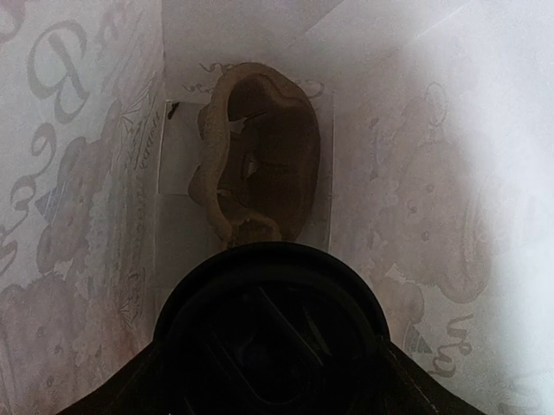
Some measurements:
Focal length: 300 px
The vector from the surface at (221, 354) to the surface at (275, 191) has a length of 145mm.
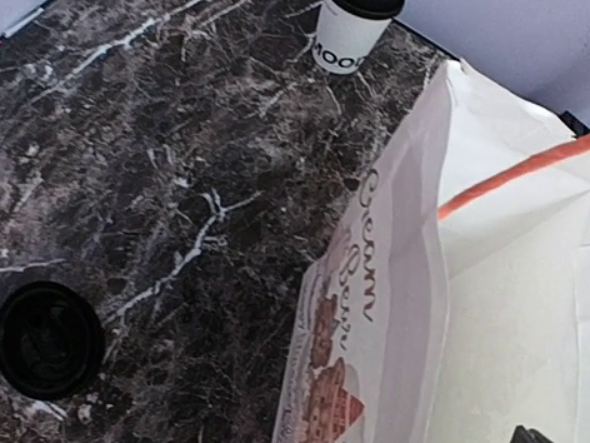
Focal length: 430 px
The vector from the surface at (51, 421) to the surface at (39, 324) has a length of 81mm.
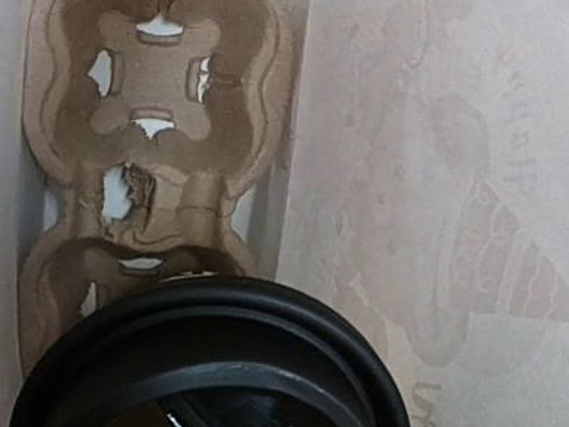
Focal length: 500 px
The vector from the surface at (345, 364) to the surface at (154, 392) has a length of 38mm.
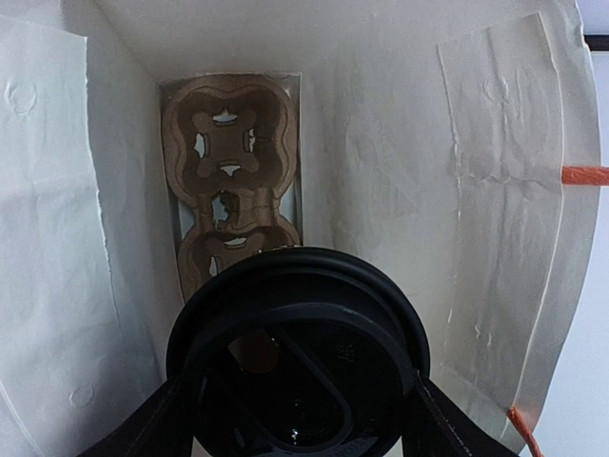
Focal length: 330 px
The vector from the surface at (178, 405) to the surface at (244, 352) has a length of 25mm.
